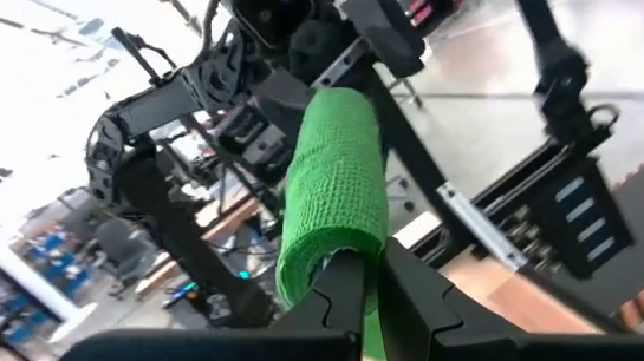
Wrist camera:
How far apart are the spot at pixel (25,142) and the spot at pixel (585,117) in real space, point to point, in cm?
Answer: 499 centimetres
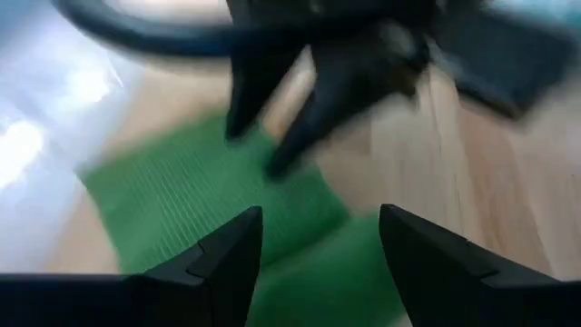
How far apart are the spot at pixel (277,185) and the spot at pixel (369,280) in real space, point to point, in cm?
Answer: 7 centimetres
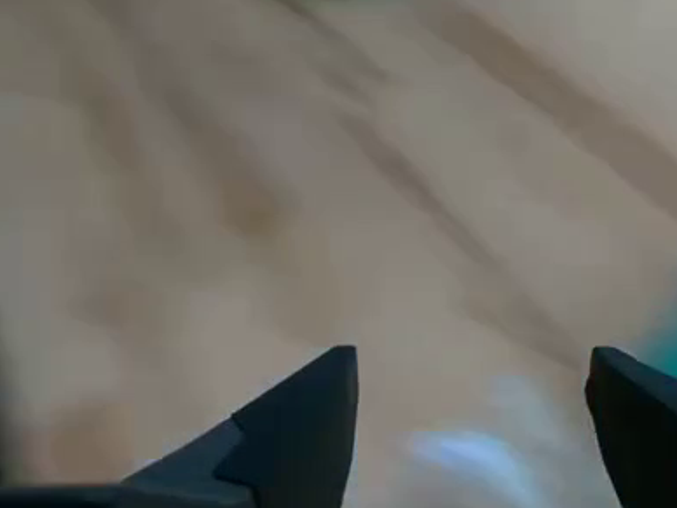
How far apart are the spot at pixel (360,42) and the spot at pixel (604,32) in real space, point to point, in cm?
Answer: 15 centimetres
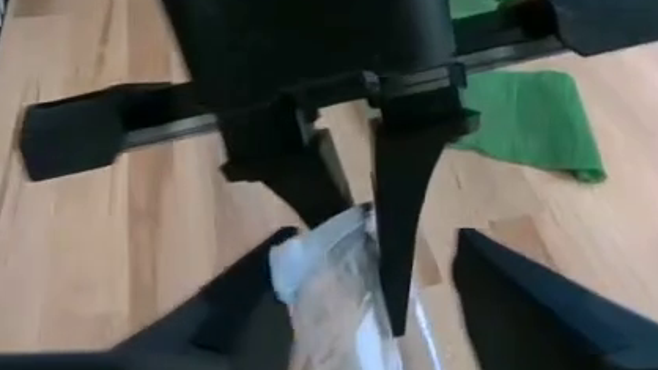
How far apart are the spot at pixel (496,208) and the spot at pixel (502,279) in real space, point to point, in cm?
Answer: 27 centimetres
